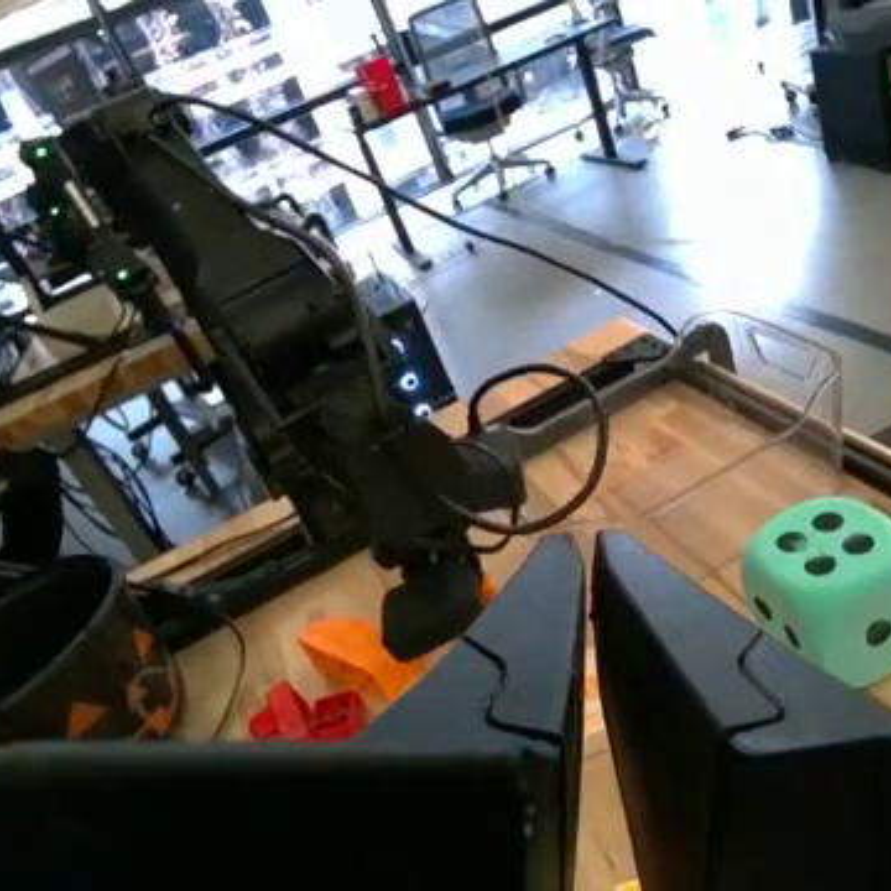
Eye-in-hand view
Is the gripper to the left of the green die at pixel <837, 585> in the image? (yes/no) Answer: yes
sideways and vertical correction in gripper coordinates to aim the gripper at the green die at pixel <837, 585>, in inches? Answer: right: 6.2, down: 6.6
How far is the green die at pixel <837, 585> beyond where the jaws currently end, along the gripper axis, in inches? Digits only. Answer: 11.0
